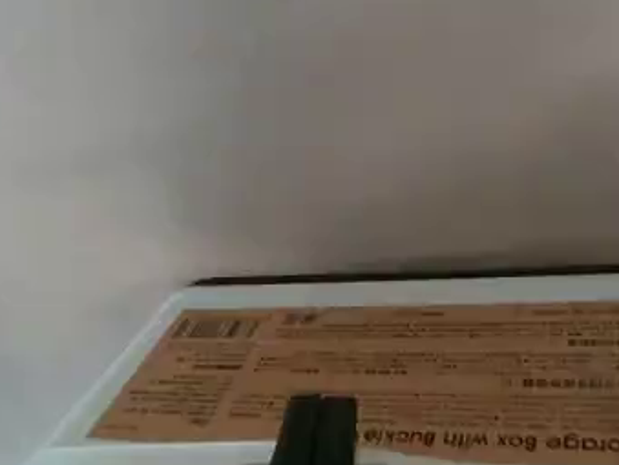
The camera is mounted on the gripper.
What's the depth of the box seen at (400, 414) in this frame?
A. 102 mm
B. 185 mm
B. 185 mm

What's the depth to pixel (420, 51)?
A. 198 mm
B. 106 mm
A. 198 mm

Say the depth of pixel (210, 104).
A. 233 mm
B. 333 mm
A. 233 mm

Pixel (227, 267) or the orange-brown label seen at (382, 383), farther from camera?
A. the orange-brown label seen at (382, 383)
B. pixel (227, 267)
B. pixel (227, 267)

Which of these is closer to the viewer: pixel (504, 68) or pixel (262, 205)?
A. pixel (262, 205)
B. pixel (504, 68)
B. pixel (504, 68)

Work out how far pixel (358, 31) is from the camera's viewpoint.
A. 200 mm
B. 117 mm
A. 200 mm

